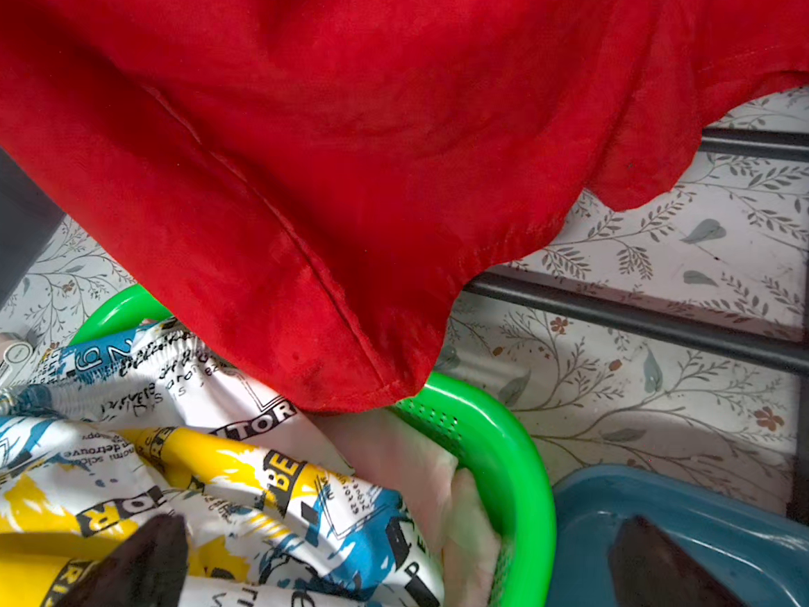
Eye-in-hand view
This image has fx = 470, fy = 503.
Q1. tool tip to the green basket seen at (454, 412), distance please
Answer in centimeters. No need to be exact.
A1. 18

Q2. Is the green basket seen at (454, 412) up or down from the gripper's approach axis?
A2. down

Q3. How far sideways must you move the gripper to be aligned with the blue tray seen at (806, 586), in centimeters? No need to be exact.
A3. right 21

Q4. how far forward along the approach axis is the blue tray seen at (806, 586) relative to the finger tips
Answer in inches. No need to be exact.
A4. 4

